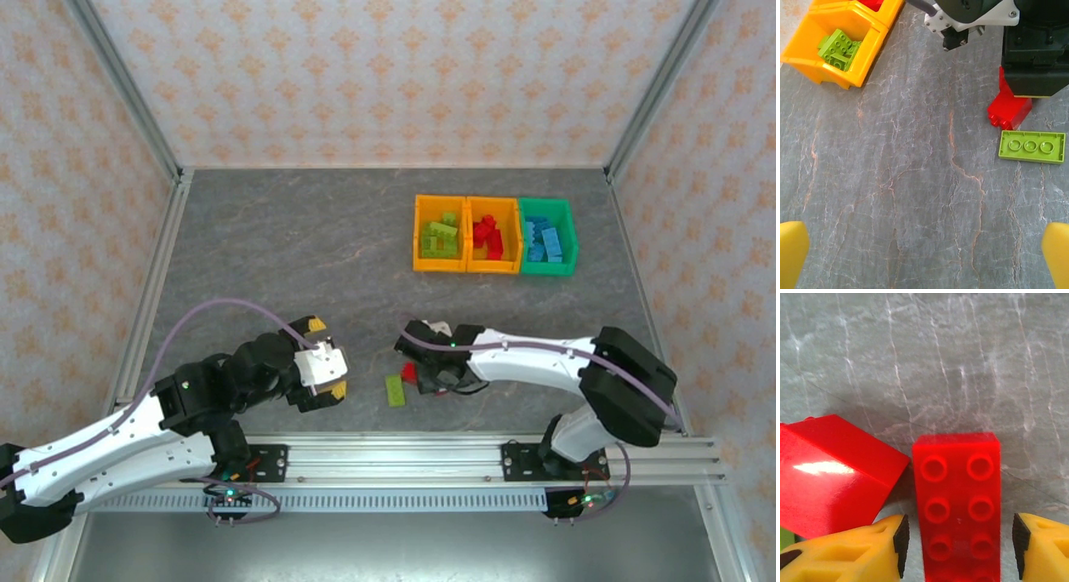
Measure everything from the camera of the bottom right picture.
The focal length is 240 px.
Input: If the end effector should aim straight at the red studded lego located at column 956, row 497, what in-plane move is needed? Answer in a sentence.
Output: Translate 0.0 inches to the left and 0.7 inches up.
